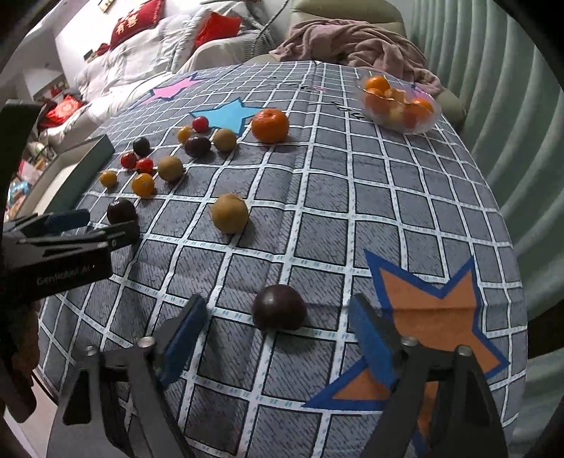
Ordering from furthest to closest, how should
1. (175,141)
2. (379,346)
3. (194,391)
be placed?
(175,141) → (194,391) → (379,346)

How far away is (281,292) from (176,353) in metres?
0.06

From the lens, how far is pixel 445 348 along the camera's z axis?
95mm

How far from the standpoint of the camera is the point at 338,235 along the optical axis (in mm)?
146

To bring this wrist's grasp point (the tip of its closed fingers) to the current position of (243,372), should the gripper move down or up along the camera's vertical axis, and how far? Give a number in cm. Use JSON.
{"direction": "down", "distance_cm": 3.5}

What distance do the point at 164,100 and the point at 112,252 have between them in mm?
392

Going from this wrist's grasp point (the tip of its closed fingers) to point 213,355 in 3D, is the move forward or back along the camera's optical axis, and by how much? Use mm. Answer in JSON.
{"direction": "back", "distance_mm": 22}

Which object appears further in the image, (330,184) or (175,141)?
(175,141)

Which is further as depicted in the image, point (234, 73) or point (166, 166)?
point (234, 73)

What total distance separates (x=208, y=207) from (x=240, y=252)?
2.09 inches

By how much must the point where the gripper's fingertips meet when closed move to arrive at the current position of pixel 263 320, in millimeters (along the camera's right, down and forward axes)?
(-8, 3, -25)

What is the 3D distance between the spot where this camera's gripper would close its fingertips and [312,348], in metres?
0.04

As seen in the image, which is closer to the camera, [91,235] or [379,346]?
[379,346]

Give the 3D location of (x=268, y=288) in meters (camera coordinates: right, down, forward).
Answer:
(-0.005, 0.025, 0.112)

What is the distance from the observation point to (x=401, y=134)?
22.2 centimetres

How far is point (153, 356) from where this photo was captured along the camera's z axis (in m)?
0.06

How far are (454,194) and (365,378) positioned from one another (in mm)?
194

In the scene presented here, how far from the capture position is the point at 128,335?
113 mm

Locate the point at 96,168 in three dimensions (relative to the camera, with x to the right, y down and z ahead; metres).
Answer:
(-0.261, -0.105, 0.220)

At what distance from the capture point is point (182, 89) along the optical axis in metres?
0.39

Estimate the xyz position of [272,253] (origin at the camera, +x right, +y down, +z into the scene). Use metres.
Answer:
(-0.003, 0.008, 0.141)

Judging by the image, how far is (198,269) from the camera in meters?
0.14

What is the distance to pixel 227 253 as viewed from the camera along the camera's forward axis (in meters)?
0.14

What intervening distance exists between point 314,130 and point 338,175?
8.0 cm

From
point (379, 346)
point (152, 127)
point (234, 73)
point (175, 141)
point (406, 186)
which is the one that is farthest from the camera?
point (234, 73)

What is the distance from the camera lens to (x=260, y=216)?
6.22 inches
